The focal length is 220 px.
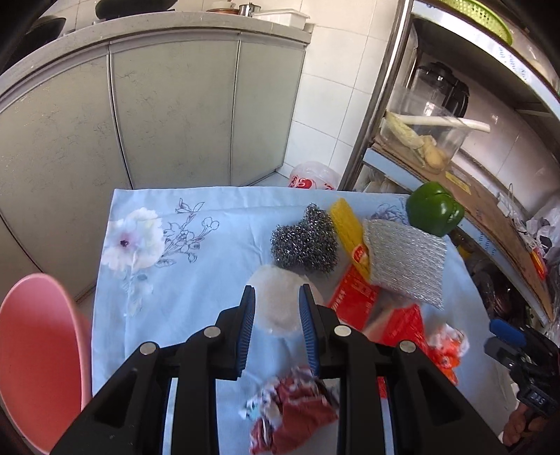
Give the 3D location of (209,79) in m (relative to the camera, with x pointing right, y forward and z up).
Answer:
(-0.202, 0.481, 0.460)

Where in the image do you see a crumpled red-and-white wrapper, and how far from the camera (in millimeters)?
[294, 410], 101 millimeters

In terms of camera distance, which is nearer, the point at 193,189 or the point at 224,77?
the point at 193,189

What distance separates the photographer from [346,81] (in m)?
0.665

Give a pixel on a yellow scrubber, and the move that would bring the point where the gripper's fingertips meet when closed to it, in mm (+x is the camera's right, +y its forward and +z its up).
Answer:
(347, 224), offset (62, 56, 46)

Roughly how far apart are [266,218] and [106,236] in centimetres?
19.4

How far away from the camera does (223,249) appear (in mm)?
219

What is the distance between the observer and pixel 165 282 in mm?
183

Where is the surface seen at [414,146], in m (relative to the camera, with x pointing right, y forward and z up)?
(0.336, 0.419, 0.225)

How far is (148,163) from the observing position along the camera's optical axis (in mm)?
507

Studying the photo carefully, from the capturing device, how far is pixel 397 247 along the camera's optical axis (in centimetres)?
19.3

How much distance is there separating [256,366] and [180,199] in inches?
7.98

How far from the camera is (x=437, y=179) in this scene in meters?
0.376

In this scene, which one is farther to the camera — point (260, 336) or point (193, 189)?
point (193, 189)

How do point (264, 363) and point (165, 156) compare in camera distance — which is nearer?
point (264, 363)

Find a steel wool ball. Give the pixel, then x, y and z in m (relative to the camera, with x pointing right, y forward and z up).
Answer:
(305, 242), at (0.024, 0.198, -0.004)

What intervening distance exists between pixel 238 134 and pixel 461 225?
76.2cm

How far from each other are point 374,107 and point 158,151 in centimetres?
56.6

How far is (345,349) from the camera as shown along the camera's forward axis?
0.229 ft

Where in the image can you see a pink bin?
[39,350]

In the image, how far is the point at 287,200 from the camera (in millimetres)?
270
